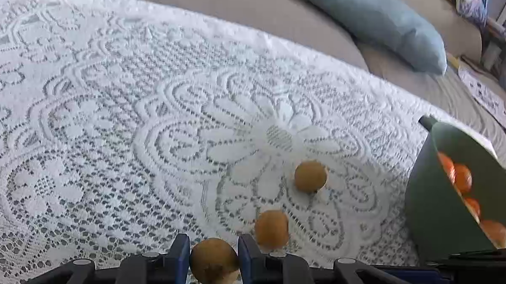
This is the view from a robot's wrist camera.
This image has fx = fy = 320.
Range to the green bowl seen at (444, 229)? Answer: approx. 19.7 cm
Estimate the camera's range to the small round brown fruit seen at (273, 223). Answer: approx. 19.9 cm
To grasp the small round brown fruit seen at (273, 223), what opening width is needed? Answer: approx. 2.2 cm
